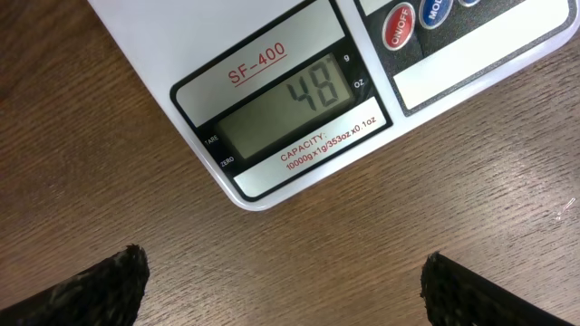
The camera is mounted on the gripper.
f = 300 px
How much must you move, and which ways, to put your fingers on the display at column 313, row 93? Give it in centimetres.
Right: 0.9 cm, up: 4.7 cm, forward: 4.1 cm

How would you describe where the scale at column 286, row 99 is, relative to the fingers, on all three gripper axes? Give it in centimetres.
Left: 0.1 cm, up: 4.5 cm, forward: 4.0 cm

